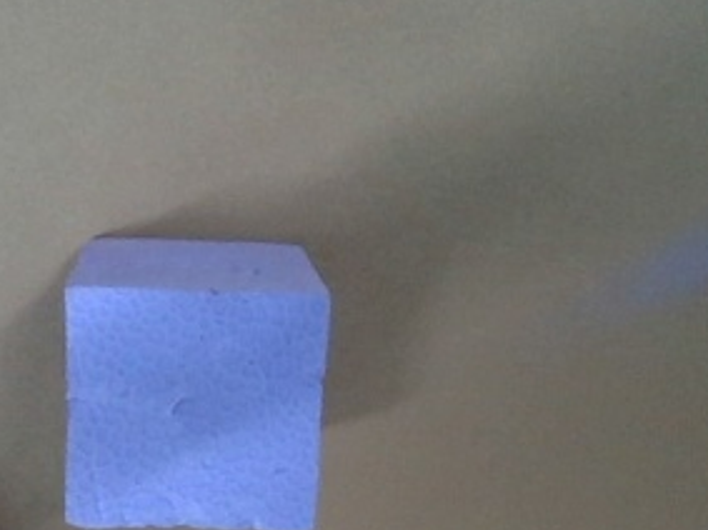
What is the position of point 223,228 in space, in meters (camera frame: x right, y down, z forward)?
(-0.036, -0.010, 0.267)

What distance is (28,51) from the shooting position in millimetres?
248

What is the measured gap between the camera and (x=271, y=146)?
264 millimetres

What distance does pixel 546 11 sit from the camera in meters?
0.270

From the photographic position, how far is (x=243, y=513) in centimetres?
22.3

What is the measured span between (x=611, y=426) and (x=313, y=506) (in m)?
0.113

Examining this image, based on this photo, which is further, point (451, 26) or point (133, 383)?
point (451, 26)

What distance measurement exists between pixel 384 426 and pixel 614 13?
128 mm

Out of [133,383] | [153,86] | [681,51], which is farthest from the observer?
[681,51]

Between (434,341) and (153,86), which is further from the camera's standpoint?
(434,341)

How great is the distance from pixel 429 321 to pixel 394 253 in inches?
0.89

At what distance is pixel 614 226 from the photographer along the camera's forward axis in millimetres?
286

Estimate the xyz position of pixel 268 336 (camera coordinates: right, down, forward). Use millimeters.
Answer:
(-19, 16, 214)

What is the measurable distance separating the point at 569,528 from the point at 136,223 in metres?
0.160

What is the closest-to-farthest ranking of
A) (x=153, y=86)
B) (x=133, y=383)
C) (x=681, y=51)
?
1. (x=133, y=383)
2. (x=153, y=86)
3. (x=681, y=51)

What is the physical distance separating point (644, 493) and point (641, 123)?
0.111m

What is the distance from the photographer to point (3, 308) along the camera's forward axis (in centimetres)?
26.1

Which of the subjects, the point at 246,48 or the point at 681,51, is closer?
the point at 246,48

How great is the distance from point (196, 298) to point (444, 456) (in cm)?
11.4

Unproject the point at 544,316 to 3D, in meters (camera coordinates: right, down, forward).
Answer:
(0.053, 0.015, 0.288)

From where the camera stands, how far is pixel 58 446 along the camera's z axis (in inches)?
10.69

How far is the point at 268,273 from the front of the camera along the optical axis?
0.232 m

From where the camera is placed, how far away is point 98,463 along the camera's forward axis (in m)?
0.213
